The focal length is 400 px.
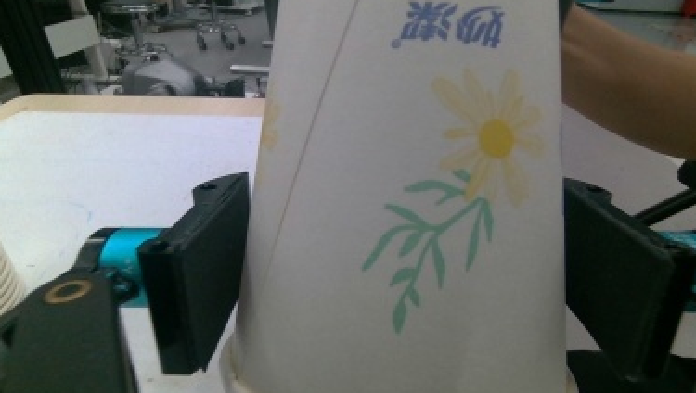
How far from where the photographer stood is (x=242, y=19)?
168.95 inches

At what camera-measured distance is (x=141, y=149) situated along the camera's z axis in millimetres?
437

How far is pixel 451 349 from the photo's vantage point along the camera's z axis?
0.205ft

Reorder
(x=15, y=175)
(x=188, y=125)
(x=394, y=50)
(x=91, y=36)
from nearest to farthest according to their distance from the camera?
(x=394, y=50) → (x=15, y=175) → (x=188, y=125) → (x=91, y=36)

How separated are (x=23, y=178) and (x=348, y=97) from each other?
44.1 cm

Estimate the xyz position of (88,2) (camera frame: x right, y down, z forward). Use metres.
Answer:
(-1.671, -1.249, 2.609)

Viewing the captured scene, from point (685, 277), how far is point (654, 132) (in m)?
0.307

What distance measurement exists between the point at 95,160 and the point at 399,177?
17.40 inches

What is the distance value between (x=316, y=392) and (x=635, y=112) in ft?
1.079

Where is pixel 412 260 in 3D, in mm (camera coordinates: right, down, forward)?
(10, 10, 62)

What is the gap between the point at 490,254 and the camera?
2.49 inches

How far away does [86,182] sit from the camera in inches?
14.88

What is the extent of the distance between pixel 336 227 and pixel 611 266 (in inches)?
2.05

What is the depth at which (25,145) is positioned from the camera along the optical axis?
0.440 meters

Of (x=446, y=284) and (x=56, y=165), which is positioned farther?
(x=56, y=165)

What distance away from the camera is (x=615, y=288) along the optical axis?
0.235ft

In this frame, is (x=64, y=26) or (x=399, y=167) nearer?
(x=399, y=167)

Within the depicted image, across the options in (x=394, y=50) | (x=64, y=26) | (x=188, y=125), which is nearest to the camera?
(x=394, y=50)

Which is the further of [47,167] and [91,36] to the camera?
[91,36]

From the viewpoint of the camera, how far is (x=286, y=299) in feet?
0.224

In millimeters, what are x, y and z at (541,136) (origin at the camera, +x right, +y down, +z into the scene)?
(33, -10, 68)

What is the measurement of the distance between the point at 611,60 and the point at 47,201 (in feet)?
1.518

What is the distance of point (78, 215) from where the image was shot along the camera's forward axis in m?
0.334
